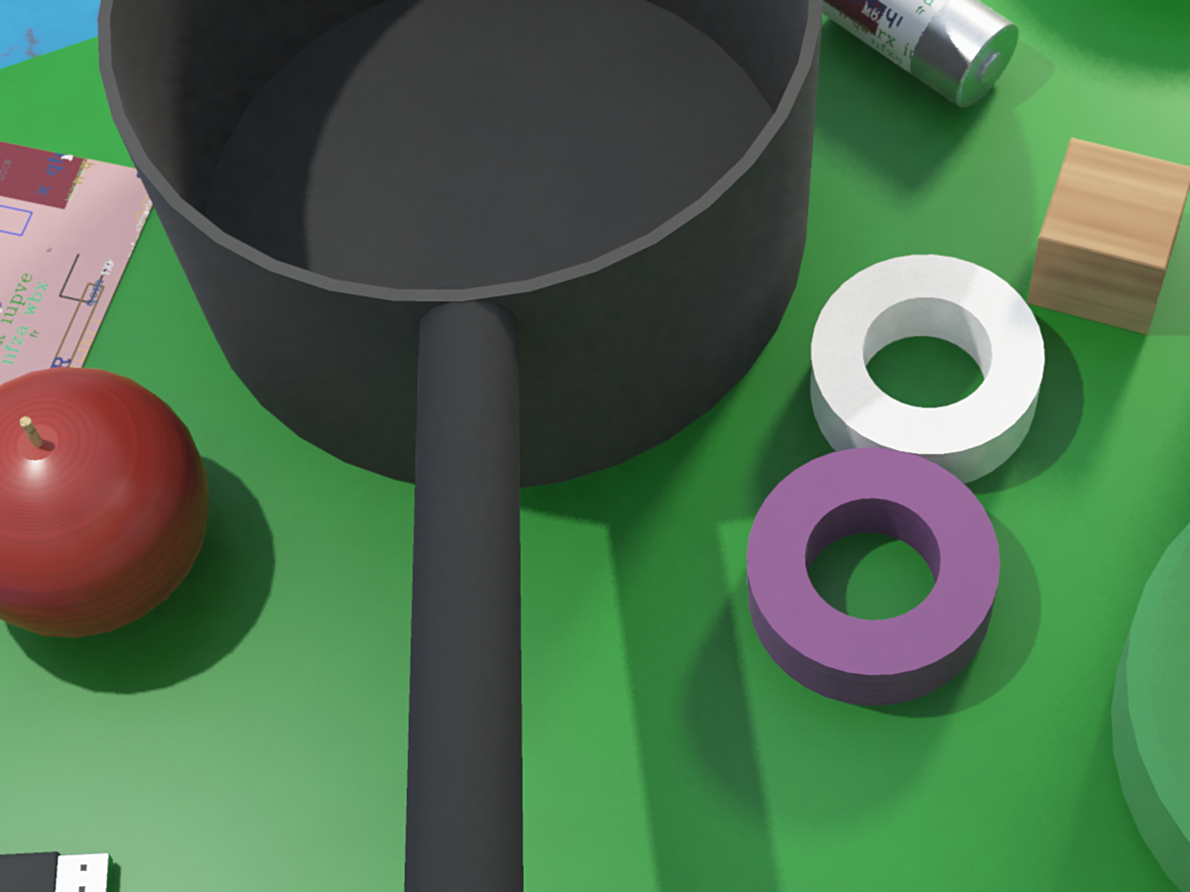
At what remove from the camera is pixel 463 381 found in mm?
494

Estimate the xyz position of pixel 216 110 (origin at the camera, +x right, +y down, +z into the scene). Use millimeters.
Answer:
(-102, -90, 634)

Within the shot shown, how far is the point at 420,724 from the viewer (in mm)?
445

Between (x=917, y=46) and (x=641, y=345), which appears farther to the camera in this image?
(x=917, y=46)

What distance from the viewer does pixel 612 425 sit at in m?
0.575

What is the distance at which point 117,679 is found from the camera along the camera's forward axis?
57.6 centimetres

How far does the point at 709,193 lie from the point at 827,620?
106 millimetres

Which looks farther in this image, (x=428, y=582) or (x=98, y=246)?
(x=98, y=246)

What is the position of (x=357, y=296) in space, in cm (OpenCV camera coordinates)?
(-5.2, -3.2, 51.2)

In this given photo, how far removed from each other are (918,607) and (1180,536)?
62mm

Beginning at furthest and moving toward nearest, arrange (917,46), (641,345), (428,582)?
(917,46) → (641,345) → (428,582)

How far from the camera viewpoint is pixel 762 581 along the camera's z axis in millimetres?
556

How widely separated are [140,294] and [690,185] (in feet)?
0.492

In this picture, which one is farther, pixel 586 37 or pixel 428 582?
pixel 586 37

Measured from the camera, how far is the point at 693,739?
1.832 feet

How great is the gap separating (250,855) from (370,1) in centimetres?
24.7

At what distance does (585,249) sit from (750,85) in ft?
0.223

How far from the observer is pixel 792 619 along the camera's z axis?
55.0cm

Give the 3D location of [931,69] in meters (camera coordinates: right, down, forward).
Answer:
(0.090, -0.100, 0.626)

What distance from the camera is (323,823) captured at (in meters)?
0.555

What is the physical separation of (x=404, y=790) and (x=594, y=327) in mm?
120

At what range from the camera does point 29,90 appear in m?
0.663

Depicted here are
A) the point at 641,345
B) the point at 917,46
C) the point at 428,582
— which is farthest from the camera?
the point at 917,46
